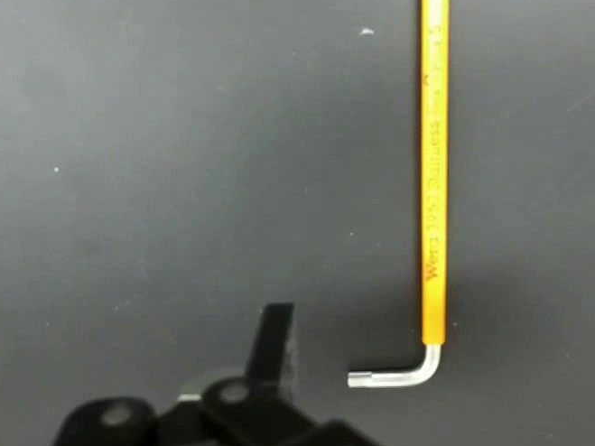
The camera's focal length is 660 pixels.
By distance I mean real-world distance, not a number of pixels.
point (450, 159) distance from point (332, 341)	7.7 cm
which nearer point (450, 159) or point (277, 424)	point (277, 424)
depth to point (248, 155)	21.8 cm
